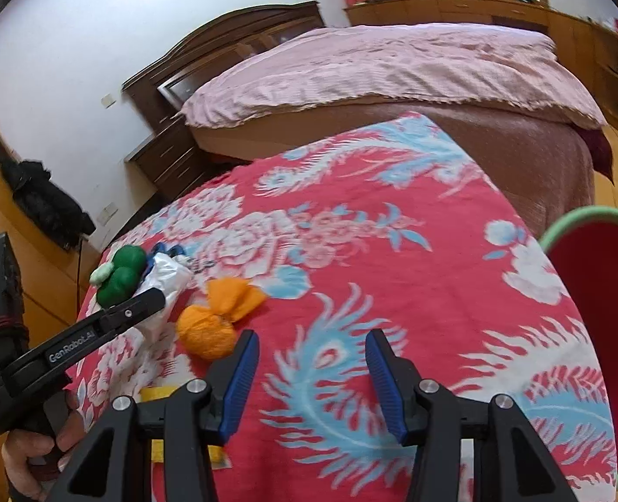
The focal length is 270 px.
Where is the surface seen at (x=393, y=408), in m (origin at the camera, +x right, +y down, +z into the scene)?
(0.028, 0.051, 0.074)

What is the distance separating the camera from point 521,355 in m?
0.100

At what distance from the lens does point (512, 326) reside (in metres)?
0.112

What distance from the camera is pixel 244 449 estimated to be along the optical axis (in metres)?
0.122

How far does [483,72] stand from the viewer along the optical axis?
16.54 inches

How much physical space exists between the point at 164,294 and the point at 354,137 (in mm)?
263

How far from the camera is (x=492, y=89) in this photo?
1.332 feet

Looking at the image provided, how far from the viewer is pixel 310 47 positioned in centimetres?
149.4

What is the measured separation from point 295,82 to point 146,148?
104.6 centimetres

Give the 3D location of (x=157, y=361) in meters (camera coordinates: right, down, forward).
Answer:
(-0.130, 0.092, 0.188)

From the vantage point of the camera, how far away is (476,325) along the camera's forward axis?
12.2 cm

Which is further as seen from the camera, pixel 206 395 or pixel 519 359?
pixel 519 359

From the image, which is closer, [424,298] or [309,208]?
[424,298]

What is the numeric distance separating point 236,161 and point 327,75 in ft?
2.654

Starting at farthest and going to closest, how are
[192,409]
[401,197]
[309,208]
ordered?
[309,208] → [401,197] → [192,409]

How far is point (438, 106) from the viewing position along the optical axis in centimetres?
50.7

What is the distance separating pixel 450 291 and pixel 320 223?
11.7 centimetres

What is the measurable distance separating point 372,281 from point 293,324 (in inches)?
2.28

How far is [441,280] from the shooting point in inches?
5.83

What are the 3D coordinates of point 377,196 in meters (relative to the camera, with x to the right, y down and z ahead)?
(0.057, -0.047, 0.217)

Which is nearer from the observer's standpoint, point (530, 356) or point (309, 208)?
point (530, 356)

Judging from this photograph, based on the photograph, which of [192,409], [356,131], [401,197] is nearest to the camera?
[192,409]

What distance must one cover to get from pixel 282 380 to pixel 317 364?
0.078 ft
